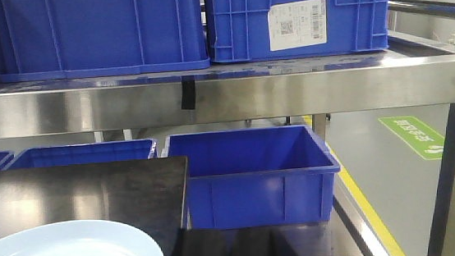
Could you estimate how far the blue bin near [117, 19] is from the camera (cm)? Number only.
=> 66.6
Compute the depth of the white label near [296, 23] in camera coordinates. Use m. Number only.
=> 0.698
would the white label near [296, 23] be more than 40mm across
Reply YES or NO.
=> YES.
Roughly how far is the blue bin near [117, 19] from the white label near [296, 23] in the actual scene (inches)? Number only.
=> 11.6
